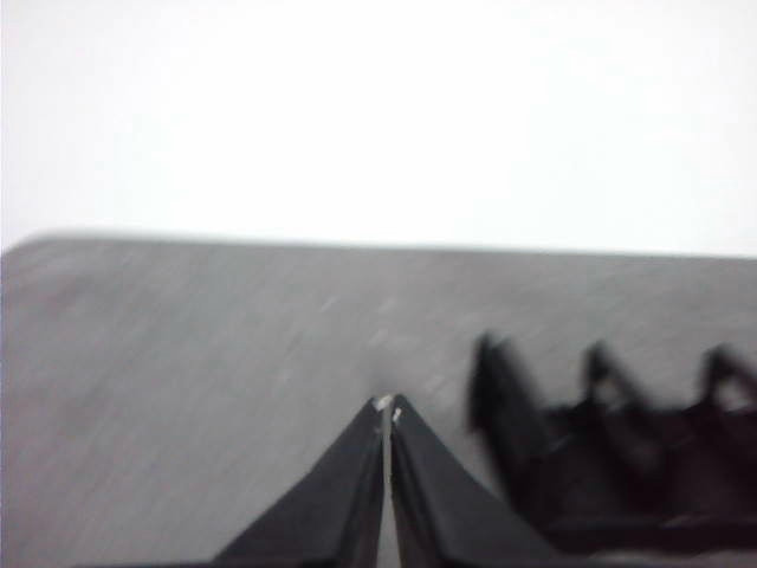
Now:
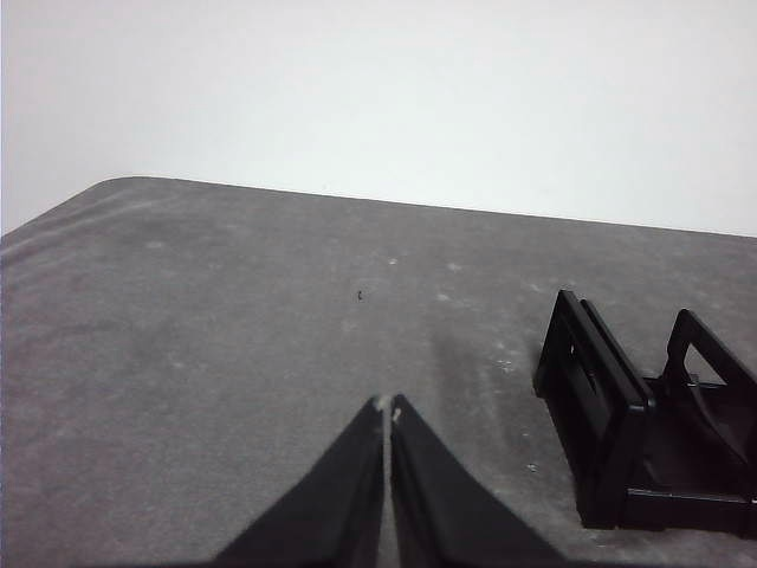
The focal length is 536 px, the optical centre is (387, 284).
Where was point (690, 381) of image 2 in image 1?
[603, 410]
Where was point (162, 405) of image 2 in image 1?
[90, 479]
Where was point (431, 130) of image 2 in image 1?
[357, 172]
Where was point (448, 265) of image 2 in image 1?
[381, 304]
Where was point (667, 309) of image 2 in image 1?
[587, 333]
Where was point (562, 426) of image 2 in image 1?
[492, 460]
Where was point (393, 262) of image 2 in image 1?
[326, 305]
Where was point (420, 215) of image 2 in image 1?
[353, 255]
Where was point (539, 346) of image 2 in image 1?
[471, 379]
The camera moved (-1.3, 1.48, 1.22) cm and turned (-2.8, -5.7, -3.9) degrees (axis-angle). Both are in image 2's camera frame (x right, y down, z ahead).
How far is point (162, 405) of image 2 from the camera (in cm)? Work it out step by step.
Same point in image 1: (90, 479)
Lens distortion: small
Without the rotation = (90, 479) rotated by (2.8, 5.7, 3.9) degrees = (149, 424)
Shift in y = 424 - 405 = 19 px
Pixels from centre = 424 - 284 = 140 px
Depth = (focal length * move down - pixels from centre * move ahead) / shift = (536 * 1.48 - 140 * 1.22) / 19 = (793.28 - 170.8) / 19 = 622.48 / 19 = 32.8 cm
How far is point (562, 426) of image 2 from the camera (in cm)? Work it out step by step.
Same point in image 1: (492, 460)
Lens distortion: small
Without the rotation = (492, 460) rotated by (2.8, 5.7, 3.9) degrees = (535, 444)
Shift in x = 535 - 562 = -27 px
Pixels from centre = 535 - 387 = 148 px
Depth = (focal length * move right - pixels from centre * move ahead) / shift = (536 * (-1.3) - 148 * 1.22) / (-27) = (-696.8 - 180.56) / (-27) = -877.36 / (-27) = 32.5 cm
